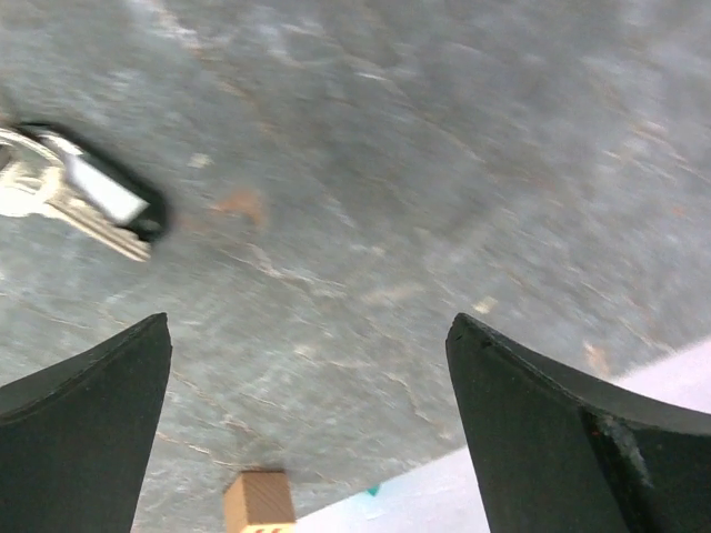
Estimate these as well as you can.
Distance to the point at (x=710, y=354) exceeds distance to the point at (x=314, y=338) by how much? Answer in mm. About 148 millimeters.
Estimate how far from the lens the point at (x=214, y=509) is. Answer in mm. About 291 millimeters.
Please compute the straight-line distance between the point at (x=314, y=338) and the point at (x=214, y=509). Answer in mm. About 166 millimeters.
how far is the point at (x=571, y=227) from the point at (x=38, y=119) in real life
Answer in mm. About 190 millimeters.
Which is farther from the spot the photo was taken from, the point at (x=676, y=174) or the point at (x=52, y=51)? The point at (x=676, y=174).
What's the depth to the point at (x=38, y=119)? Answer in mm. About 111 millimeters.
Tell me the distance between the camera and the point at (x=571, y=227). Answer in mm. About 202 millimeters.
